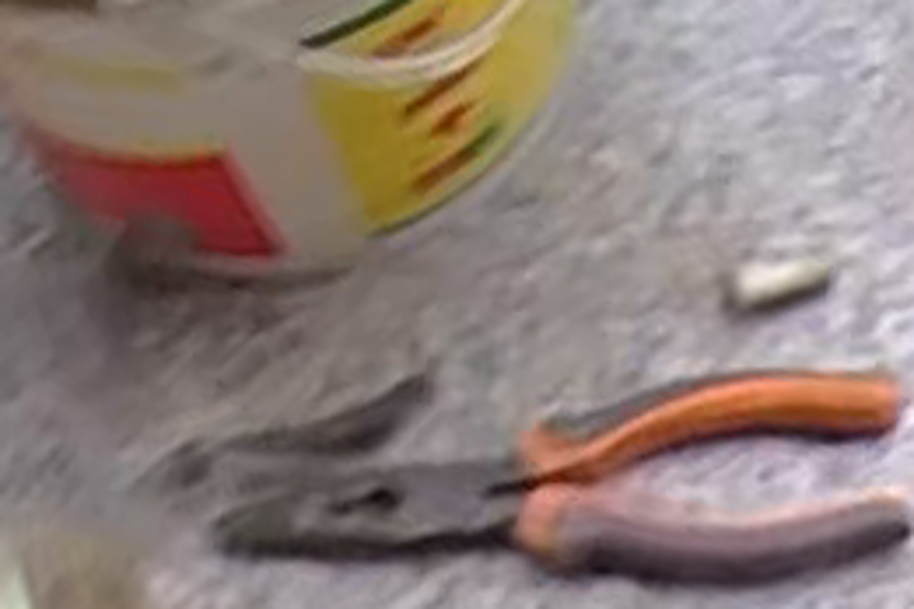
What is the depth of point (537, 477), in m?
0.590
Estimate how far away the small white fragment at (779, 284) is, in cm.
63.6
